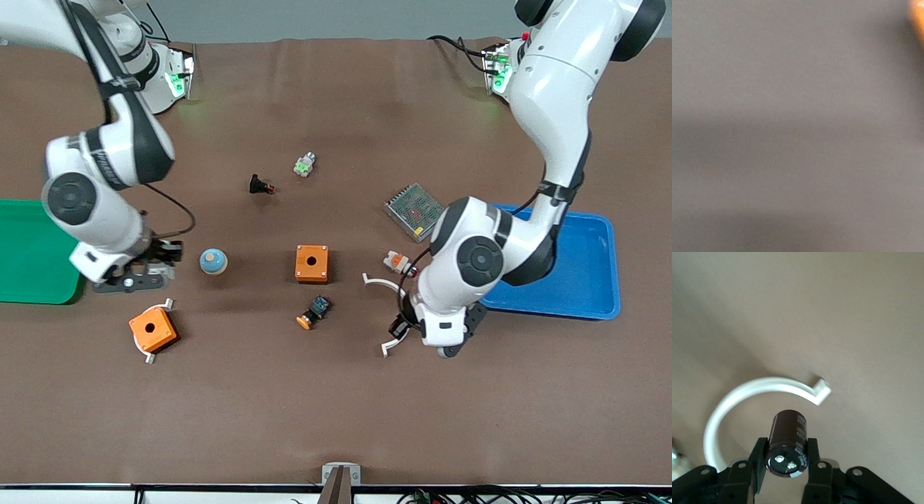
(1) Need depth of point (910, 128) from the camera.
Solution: 0.289 m.
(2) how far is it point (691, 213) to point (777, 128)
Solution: 0.073 m.
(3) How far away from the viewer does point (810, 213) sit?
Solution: 0.302 m.
